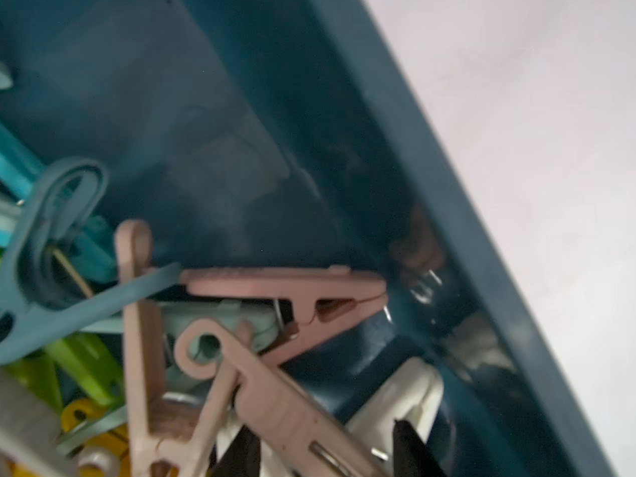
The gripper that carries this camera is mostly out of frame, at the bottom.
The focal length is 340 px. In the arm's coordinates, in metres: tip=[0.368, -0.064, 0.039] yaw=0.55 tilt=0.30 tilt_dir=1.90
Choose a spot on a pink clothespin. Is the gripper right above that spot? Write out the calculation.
Pink clothespin: at (303, 420)
Going straight down, the gripper lands at: (328, 443)
Error right in the picture ~ -0.007 m
Error up in the picture ~ 0.010 m
Picture right, in the arm's axes = (cos(yaw), sin(yaw)) = (cos(0.55), sin(0.55)) = (0.853, 0.523)
Picture up, in the arm's axes = (-sin(yaw), cos(yaw)) = (-0.523, 0.853)
Move = error right * picture right + error up * picture up = -0.007 * (0.853, 0.523) + 0.010 * (-0.523, 0.853) = (-0.011, 0.005) m
New position = tip + move = (0.368, -0.064) + (-0.011, 0.005) = (0.357, -0.059) m
Distance to move = sqrt((-0.011)**2 + 0.005**2) = 0.012 m
Lined up (within 0.02 m)? 0.012 < 0.02, so yes
